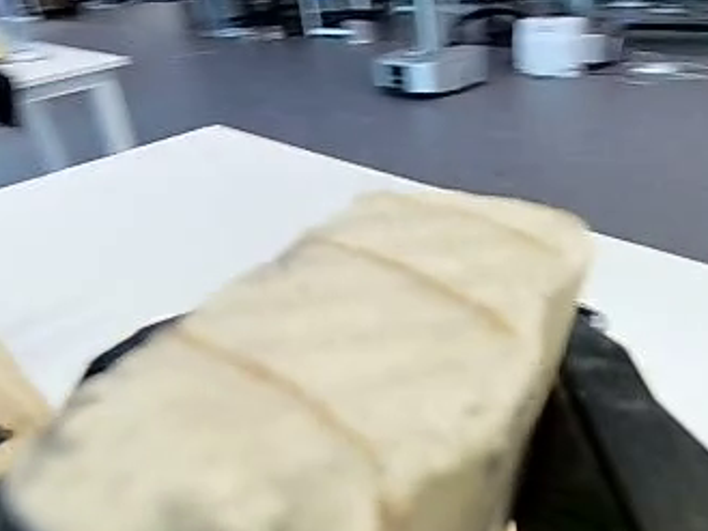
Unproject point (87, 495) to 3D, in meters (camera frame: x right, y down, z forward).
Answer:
(-0.026, 0.023, 0.066)

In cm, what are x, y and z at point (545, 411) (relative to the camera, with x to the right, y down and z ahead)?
(2.1, 1.6, 7.1)

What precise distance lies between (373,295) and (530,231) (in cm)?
2.3

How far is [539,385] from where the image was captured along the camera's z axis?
0.069 metres

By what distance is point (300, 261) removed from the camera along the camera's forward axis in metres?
0.081

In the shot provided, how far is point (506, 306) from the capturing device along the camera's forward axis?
72mm

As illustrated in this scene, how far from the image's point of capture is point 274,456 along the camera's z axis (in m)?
0.068

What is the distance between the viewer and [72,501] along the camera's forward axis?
0.066m

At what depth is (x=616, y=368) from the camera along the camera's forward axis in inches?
2.73

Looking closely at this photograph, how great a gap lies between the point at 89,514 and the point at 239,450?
1.5 cm

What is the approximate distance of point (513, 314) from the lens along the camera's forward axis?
2.79 inches

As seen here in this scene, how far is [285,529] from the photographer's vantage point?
0.065 meters

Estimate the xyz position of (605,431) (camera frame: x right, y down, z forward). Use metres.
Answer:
(0.025, 0.016, 0.064)

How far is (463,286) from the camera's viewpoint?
7.4 centimetres
